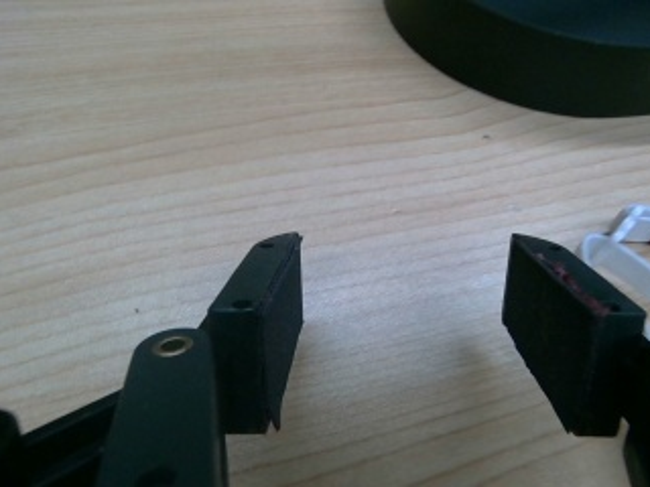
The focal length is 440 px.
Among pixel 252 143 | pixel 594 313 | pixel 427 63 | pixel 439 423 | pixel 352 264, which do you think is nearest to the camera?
pixel 594 313

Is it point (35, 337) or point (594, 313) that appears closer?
point (594, 313)

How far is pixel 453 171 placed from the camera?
0.143 m

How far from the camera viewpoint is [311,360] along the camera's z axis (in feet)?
0.366

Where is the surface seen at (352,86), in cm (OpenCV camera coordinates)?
(1.1, -5.9, 16.5)

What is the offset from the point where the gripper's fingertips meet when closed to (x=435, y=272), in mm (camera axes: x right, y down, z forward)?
(12, 1, 11)

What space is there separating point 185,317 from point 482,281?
8.1 centimetres

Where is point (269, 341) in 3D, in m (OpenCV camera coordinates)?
(-0.009, 0.016, 0.072)

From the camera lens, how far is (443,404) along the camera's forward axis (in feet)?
0.344

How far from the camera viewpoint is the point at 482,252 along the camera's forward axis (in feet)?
0.415

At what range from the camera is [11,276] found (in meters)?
0.126

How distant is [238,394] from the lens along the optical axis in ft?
0.234

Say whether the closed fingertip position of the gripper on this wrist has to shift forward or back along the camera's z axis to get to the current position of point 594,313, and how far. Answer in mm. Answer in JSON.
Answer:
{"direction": "back", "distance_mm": 49}

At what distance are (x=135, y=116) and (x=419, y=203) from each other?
0.102 m

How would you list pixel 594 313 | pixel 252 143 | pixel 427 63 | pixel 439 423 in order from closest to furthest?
1. pixel 594 313
2. pixel 439 423
3. pixel 252 143
4. pixel 427 63

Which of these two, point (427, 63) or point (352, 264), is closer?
point (352, 264)

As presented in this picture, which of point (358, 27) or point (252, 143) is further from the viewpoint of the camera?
point (358, 27)

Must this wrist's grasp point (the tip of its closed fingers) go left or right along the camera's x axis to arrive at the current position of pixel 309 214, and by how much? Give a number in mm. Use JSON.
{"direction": "left", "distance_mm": 24}

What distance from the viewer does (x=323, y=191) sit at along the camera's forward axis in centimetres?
13.9

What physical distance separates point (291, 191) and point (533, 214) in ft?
0.249

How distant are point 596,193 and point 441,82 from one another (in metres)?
0.070

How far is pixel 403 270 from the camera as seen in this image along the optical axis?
0.124 m

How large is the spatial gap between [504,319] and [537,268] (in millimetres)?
32

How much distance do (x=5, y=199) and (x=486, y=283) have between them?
0.472ft

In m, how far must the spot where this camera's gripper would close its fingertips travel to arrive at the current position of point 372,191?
0.036

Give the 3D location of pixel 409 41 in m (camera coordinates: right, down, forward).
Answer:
(0.034, -0.082, 0.176)

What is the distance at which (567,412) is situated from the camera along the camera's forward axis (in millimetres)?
71
